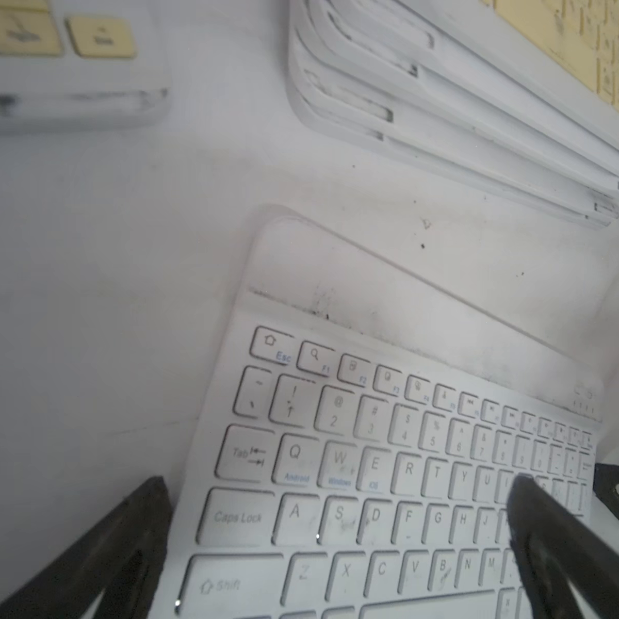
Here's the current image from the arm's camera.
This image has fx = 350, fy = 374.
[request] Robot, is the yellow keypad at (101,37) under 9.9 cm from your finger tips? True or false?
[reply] False.
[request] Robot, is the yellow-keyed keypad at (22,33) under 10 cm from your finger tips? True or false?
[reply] False.
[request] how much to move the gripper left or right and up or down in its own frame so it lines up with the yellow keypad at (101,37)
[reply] Left by 6.3 cm, up by 10.5 cm.
